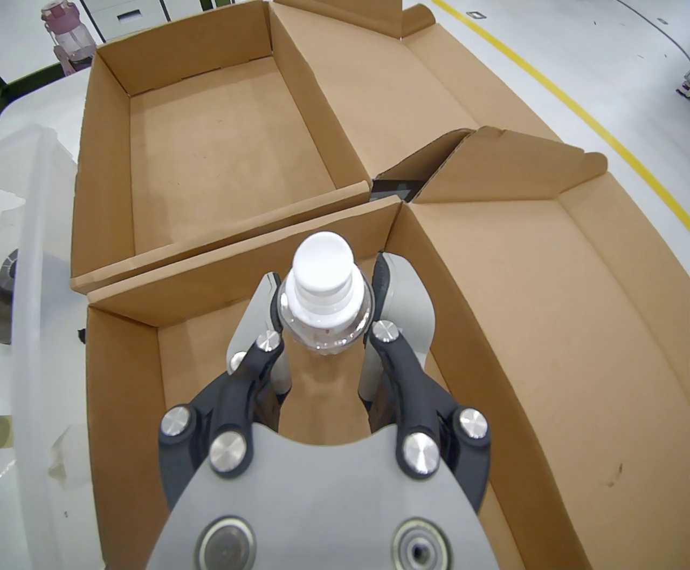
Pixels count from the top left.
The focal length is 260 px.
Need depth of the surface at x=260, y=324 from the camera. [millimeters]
99
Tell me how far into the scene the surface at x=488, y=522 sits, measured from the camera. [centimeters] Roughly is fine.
16
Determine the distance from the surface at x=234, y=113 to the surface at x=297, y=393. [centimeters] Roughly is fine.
32
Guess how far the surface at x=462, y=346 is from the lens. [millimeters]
160
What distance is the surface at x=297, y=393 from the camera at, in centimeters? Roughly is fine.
19
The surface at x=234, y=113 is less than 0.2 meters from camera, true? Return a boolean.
False
